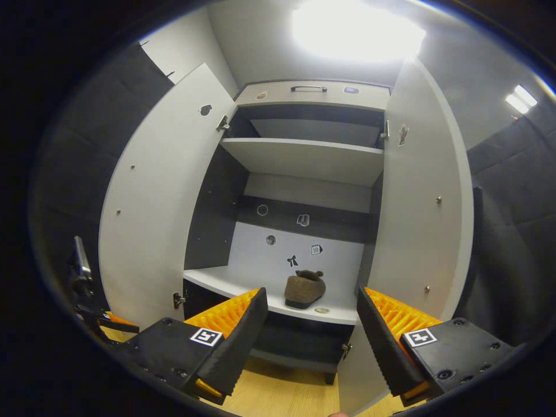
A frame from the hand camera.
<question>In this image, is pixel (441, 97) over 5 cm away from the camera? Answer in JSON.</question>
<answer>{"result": true}</answer>
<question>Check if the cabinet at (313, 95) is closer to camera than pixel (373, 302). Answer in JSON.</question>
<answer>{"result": false}</answer>
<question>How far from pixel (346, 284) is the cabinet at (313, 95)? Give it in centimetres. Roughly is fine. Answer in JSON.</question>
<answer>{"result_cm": 70}</answer>
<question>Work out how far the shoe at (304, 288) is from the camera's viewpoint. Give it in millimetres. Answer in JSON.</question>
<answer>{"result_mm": 388}</answer>
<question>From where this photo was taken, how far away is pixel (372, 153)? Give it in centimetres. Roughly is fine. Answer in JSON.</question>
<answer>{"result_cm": 40}</answer>
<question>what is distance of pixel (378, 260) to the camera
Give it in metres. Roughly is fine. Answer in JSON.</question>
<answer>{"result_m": 0.30}</answer>
